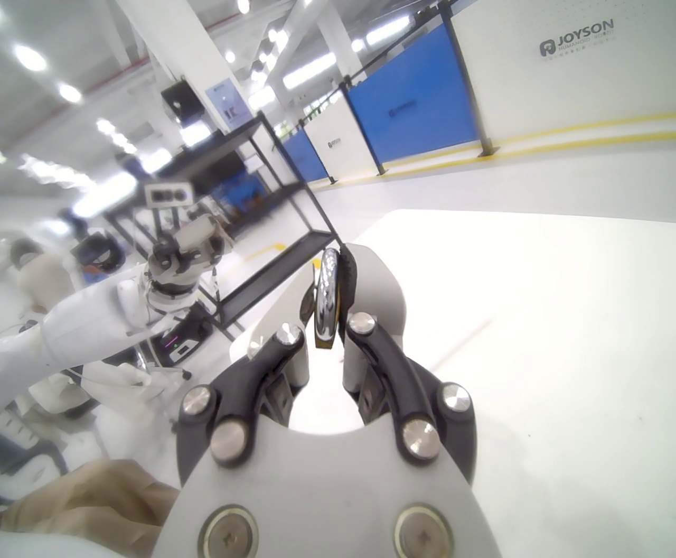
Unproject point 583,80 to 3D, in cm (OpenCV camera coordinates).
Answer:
(145.5, -109.3, 134.5)

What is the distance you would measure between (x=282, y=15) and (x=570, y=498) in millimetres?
6084

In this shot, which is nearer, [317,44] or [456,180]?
[456,180]

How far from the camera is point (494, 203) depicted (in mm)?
1559

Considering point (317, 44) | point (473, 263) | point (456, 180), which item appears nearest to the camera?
point (473, 263)

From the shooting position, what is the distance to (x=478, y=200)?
168.8 cm

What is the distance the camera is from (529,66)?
1497mm

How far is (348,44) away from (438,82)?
355.8cm

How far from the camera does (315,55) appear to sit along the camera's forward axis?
494.9cm

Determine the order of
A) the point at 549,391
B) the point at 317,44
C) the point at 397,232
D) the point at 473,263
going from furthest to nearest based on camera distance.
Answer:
1. the point at 317,44
2. the point at 397,232
3. the point at 473,263
4. the point at 549,391

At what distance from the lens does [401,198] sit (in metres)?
2.400

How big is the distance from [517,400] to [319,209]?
1.274 metres

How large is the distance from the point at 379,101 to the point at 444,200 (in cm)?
128.4

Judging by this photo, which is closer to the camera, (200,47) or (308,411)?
(308,411)

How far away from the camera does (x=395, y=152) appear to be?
2.789 metres

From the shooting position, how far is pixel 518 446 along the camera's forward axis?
0.703 feet

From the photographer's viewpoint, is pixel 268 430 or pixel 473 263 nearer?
pixel 268 430

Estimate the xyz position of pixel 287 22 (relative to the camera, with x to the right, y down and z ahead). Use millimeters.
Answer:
(-860, -4307, 4264)

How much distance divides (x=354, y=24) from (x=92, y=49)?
4.339 meters

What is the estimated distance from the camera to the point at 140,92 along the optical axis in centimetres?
386.7

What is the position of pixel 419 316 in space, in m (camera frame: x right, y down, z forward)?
(0.129, 0.078, 0.392)

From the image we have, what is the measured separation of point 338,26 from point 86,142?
15.579ft

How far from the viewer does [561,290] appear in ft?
0.972
